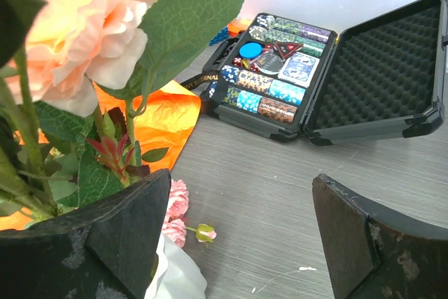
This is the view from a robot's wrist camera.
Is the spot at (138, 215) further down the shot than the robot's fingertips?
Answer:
yes
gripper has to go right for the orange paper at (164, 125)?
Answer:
no
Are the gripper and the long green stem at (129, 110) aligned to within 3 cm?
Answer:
no
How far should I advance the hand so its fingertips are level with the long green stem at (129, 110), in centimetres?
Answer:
1.6 cm
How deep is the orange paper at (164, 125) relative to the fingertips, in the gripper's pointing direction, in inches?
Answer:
12.2 in
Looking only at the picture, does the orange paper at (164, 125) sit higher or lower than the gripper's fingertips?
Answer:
higher
